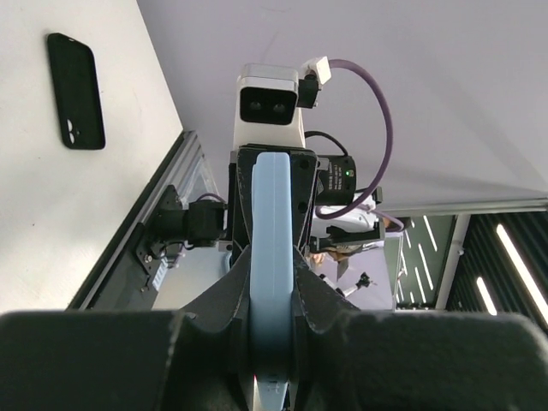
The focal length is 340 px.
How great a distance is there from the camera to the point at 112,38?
54.2 centimetres

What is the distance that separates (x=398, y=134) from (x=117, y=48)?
0.617 m

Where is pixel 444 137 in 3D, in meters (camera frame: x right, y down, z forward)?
(0.402, -0.174, 0.794)

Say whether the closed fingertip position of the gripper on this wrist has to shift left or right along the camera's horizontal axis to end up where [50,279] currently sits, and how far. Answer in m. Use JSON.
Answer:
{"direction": "left", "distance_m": 0.276}

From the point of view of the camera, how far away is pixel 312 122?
0.813m

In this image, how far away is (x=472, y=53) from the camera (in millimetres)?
661

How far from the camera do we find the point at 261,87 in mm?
232

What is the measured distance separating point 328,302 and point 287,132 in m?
0.206

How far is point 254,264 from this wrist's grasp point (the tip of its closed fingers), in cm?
5.4

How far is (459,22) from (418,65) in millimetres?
98

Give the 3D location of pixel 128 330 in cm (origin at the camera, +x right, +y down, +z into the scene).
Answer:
(-1.5, 1.2, 3.3)

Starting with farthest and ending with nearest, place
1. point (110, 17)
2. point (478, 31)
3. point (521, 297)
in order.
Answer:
point (521, 297) → point (478, 31) → point (110, 17)

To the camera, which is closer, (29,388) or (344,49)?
(29,388)

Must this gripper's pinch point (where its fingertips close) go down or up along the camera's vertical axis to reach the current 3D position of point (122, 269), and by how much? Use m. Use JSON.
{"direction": "down", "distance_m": 0.078}

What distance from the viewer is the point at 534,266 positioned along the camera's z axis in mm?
3015

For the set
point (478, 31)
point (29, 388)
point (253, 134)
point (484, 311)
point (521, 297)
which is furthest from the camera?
point (484, 311)

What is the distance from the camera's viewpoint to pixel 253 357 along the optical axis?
9.0cm

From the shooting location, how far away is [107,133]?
1.714 ft

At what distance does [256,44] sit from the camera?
27.76 inches

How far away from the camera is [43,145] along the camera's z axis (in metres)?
0.403

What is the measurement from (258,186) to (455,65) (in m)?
0.739

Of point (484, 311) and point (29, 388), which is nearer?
point (29, 388)

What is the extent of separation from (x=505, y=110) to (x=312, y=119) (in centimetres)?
42.3

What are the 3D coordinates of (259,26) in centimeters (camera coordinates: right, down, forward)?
(-3.3, -37.6, 68.0)

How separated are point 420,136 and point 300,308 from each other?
0.825 metres

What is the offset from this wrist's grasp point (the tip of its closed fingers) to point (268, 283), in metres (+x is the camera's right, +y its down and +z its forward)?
(0.000, 0.003, -0.058)

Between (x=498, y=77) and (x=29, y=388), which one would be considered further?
(x=498, y=77)
